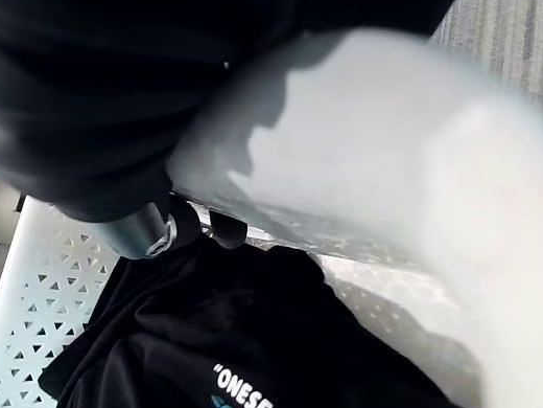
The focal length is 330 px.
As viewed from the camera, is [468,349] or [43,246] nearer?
[468,349]

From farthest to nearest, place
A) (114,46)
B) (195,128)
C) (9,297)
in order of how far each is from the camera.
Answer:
(9,297), (195,128), (114,46)

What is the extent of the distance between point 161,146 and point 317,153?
0.111 ft

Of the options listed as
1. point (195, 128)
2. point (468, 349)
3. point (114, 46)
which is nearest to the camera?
point (114, 46)

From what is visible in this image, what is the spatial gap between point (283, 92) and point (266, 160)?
15mm

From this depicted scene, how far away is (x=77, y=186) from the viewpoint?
0.068m

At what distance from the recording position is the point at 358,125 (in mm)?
66

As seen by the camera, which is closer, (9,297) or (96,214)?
(96,214)

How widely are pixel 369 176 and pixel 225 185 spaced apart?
1.38 inches

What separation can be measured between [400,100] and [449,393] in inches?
4.17

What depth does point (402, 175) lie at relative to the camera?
6.6cm

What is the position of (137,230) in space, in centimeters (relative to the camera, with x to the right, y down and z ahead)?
(-4.0, 0.8, 9.5)

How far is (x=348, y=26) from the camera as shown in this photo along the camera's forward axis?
62 mm

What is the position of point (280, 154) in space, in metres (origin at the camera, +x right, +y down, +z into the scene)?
(0.002, -0.011, 0.073)

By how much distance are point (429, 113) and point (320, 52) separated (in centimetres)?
2.3

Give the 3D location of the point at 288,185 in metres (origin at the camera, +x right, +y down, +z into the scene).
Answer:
(0.004, -0.004, 0.076)

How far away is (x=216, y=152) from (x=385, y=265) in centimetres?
5.1

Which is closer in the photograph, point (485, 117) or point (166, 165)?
point (485, 117)

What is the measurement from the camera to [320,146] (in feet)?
0.229

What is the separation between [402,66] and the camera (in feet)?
0.199

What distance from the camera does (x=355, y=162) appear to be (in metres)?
0.068

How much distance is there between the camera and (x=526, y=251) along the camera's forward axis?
0.059 m

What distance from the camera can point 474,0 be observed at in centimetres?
75.5
